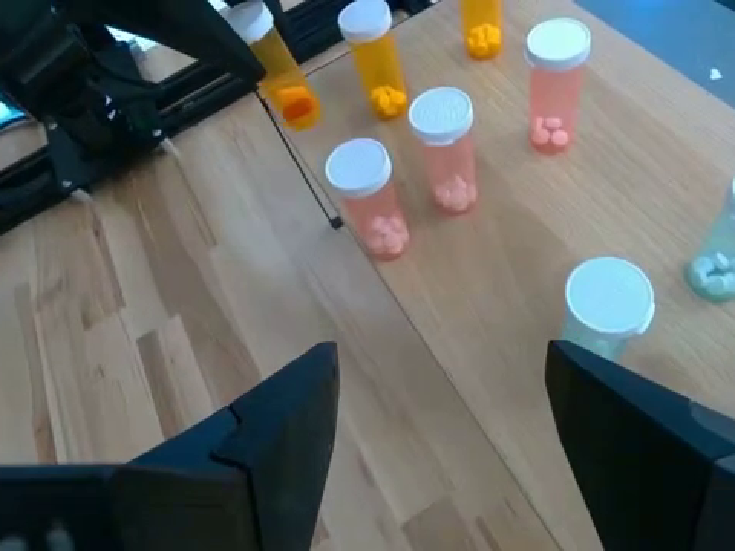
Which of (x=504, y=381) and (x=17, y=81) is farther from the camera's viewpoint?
(x=17, y=81)

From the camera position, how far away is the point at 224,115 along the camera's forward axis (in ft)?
1.855

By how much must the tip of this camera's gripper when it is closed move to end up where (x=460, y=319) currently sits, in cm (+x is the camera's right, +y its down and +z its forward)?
(2.4, 0.1, 11.6)

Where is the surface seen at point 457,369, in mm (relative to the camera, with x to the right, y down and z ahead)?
(39, 41, 214)

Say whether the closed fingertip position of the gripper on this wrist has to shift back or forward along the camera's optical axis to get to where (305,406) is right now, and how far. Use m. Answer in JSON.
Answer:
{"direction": "back", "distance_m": 0.029}

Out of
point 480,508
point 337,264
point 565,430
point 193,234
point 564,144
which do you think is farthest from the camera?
point 193,234

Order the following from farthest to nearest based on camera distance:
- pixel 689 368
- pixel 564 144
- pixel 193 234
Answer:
1. pixel 193 234
2. pixel 564 144
3. pixel 689 368

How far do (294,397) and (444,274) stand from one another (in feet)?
0.545

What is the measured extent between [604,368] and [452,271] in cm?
15.1

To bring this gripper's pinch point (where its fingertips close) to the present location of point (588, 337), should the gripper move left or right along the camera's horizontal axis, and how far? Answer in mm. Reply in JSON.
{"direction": "right", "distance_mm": 53}

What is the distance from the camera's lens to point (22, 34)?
0.443m

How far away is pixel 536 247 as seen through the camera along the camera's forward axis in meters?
0.229

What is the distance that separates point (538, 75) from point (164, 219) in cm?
40.8

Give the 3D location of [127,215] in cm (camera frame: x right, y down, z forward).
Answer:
(-24.6, -6.2, 52.8)

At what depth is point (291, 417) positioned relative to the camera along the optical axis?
0.073m

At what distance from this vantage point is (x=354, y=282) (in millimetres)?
419

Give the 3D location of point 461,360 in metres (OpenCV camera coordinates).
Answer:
(0.041, 0.037, 0.215)

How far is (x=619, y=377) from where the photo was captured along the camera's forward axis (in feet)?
0.268

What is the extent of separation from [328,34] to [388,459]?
1.527 feet

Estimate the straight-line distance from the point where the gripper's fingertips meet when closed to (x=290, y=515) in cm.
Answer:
4.8

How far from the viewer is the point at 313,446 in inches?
3.35

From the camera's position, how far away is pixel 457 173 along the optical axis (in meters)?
0.225

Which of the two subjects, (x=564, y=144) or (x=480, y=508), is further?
(x=480, y=508)

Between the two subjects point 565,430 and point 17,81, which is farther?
point 17,81

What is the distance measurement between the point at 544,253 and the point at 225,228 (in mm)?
339

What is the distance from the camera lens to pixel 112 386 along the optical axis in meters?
0.434
